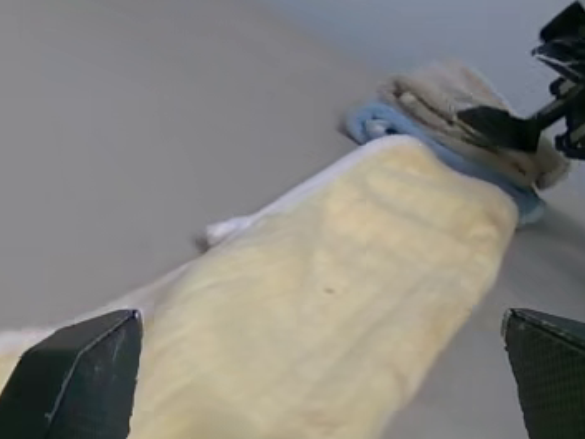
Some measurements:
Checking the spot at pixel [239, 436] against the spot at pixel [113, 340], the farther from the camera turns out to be the spot at pixel [239, 436].
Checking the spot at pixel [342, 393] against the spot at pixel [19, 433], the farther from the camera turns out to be the spot at pixel [342, 393].
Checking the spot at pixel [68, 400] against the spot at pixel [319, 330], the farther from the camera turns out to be the spot at pixel [319, 330].
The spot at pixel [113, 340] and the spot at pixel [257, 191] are 29.6 cm apart.
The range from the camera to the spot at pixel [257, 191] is 38.4 cm.
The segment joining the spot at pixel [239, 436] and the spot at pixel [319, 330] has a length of 8.0 cm.
